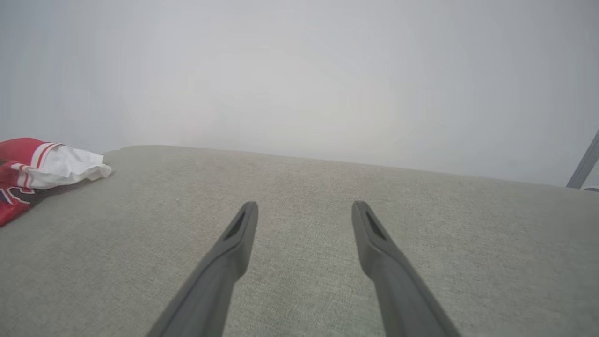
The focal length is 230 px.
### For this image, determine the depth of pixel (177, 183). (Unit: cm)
I'd estimate 33.6 centimetres.

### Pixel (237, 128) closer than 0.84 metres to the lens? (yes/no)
Yes

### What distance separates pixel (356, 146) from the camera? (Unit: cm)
49.6 centimetres from the camera.

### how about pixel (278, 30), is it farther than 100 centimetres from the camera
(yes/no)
No

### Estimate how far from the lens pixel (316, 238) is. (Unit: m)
Close to 0.215 metres.

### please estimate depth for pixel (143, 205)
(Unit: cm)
It's about 29.5 centimetres away.

